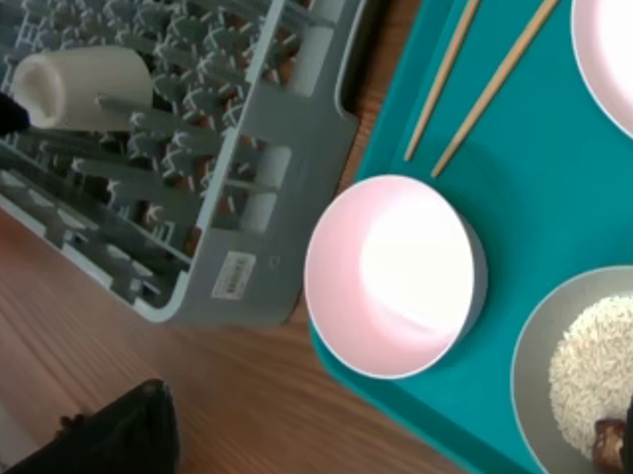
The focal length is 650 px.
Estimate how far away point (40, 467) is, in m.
0.067
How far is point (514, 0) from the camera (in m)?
0.419
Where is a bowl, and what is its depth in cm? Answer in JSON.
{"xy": [395, 260], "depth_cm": 42.7}
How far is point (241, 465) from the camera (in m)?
0.485
